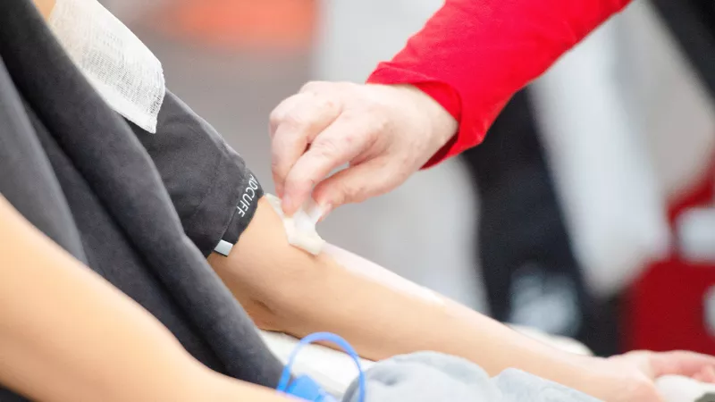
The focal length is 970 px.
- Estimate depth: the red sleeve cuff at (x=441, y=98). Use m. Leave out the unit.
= 0.817
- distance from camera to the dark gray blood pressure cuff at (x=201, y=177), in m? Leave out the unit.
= 0.660
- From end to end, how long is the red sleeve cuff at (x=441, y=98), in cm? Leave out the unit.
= 9.9
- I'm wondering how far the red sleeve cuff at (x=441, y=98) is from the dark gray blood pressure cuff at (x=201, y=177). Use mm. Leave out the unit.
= 246
